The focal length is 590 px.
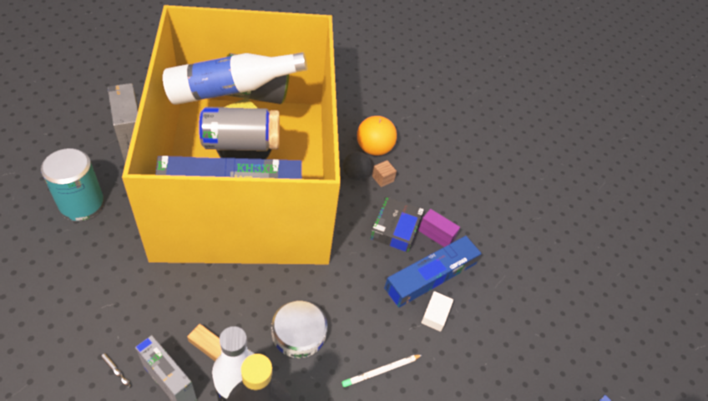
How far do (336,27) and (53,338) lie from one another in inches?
36.48

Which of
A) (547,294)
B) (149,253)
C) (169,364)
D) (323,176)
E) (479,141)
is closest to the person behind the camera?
(169,364)

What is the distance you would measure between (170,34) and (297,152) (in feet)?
1.05

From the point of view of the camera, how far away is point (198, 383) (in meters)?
0.87

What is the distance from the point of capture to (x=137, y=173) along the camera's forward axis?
86.7cm

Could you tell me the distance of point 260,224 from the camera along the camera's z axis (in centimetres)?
91.2

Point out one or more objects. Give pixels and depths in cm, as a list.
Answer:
- jar [239, 129]: 93.6 cm
- can [73, 184]: 93.9 cm
- box [165, 371]: 79.7 cm
- block [437, 311]: 95.5 cm

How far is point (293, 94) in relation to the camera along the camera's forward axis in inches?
48.30

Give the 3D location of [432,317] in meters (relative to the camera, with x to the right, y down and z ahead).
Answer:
(0.126, 0.189, 0.947)

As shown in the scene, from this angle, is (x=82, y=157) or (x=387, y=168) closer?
(x=82, y=157)

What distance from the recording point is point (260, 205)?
2.865 ft

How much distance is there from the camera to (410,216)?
3.483 ft

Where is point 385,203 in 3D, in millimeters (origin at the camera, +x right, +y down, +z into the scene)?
(57, 5, 1074)

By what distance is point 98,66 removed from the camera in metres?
1.25

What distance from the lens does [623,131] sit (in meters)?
1.31

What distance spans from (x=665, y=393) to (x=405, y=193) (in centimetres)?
54.6

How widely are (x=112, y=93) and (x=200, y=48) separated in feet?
0.66

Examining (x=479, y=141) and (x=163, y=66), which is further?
(x=479, y=141)
